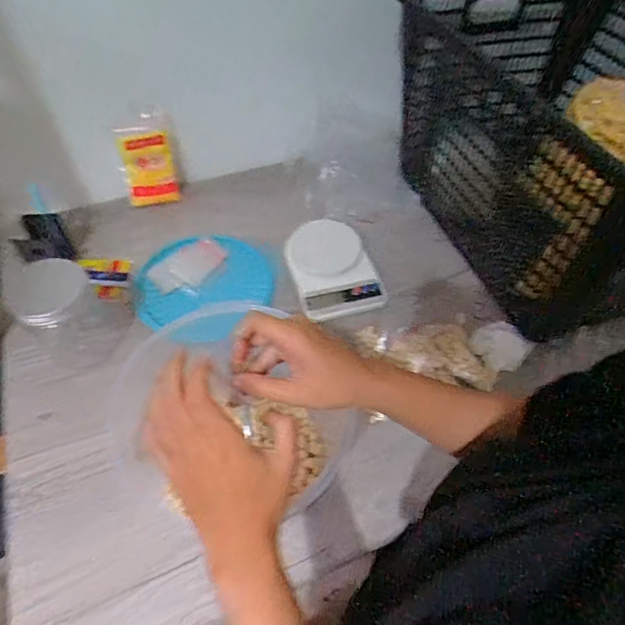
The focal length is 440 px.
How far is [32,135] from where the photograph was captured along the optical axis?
67.1 centimetres

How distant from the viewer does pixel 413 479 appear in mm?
527

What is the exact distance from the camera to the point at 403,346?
0.59m

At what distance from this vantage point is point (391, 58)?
0.66 metres

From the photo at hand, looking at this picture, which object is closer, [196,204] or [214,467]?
[214,467]

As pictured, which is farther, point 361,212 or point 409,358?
point 361,212

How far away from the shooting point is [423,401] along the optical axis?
1.163 ft

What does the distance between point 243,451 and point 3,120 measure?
0.66 meters

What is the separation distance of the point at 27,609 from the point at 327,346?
1.355 feet

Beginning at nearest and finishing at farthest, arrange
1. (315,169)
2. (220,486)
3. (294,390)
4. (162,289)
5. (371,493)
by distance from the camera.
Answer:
(220,486)
(294,390)
(371,493)
(162,289)
(315,169)

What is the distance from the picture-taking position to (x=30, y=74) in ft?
2.10

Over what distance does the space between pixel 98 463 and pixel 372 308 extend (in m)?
0.43

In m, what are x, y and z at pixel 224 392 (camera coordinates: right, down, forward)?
(-0.067, 0.061, 0.332)

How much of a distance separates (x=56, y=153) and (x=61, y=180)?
0.139 ft

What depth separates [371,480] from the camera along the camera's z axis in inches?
20.43

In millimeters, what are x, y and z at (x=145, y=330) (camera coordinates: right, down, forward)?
(-238, 26, 624)

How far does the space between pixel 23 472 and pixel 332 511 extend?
1.193ft

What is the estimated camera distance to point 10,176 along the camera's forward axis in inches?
26.86

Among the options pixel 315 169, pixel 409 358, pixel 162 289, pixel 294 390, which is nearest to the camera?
pixel 294 390

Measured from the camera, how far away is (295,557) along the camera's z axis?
47.5 cm

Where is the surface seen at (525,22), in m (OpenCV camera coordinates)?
(0.355, -0.483, 0.726)

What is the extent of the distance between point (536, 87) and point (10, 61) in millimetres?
895

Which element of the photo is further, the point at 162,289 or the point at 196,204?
the point at 196,204
